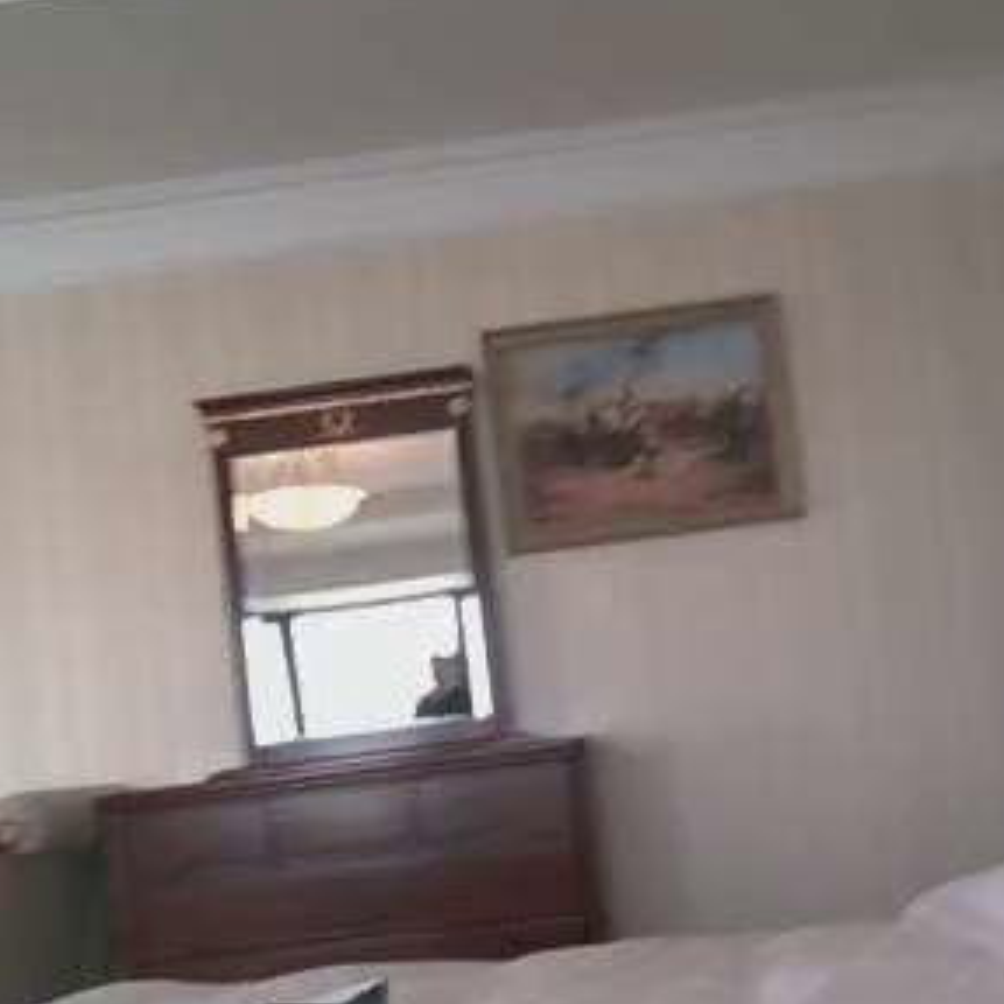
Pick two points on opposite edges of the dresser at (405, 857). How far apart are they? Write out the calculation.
True span: about 111.3 cm
Opposite edges: (108, 894), (587, 836)
Span in pixels = sqrt((587 - 108)^2 + (894 - 836)^2) = 482 px
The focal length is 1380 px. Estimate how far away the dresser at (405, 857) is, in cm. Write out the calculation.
Depth = focal length * true span / span in pixels = 1380 * 111.3 / 482 = 318.7 cm
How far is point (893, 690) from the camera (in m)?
3.586
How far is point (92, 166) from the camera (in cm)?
342.7
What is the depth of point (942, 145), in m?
3.631
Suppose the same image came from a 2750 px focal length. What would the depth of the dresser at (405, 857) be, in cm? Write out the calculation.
Depth = focal length * true span / span in pixels = 2750 * 111.3 / 482 = 635.0 cm
